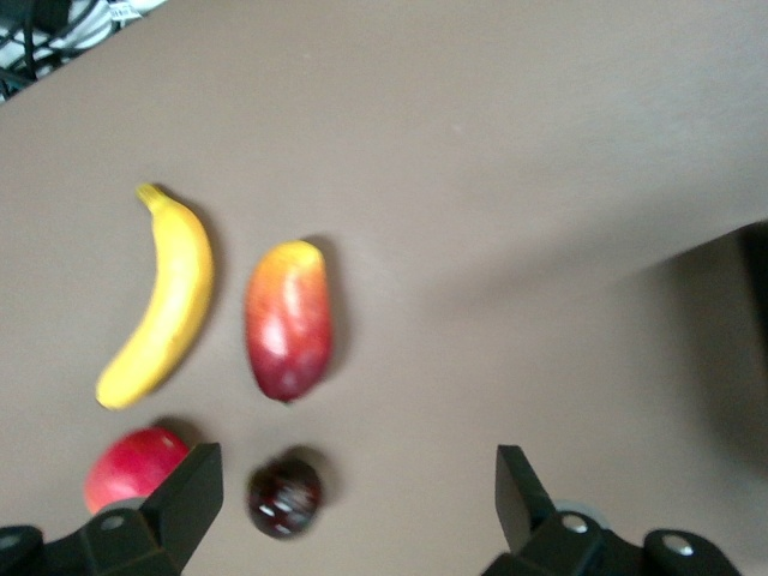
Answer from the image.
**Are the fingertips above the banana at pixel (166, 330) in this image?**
no

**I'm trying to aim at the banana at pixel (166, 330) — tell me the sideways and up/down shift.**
16.2 centimetres left, 1.6 centimetres up

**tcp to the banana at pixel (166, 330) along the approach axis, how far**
about 19.7 centimetres

